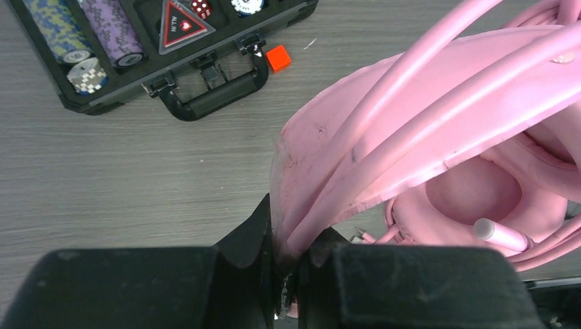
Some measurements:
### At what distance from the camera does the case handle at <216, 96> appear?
Somewhere near 0.379 metres.

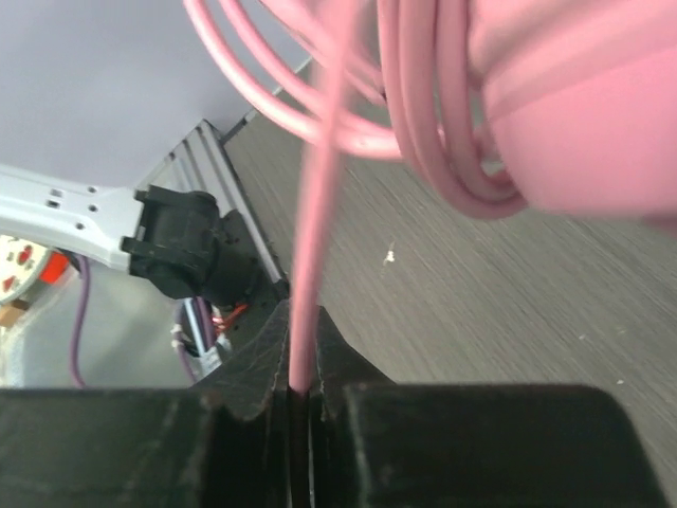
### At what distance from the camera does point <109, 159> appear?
Somewhere near 0.668 metres.

